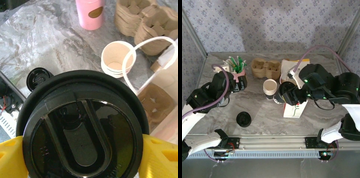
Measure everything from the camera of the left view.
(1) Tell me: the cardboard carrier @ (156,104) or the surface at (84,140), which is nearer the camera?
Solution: The surface at (84,140).
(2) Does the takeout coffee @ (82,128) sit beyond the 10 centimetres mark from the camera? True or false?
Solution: False.
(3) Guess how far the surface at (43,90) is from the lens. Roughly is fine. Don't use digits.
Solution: Nine centimetres.
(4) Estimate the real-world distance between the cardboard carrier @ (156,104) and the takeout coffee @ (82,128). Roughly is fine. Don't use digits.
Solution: Forty-seven centimetres.
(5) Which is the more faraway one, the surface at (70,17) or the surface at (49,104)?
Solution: The surface at (70,17).
